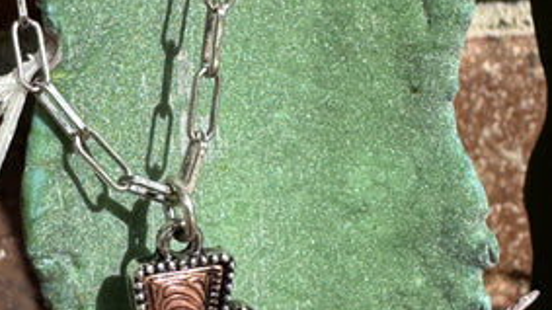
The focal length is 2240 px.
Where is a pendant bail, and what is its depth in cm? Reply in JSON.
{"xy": [180, 221], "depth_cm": 37.7}
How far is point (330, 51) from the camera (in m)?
0.395
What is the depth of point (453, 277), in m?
0.401
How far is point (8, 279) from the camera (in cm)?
48.2
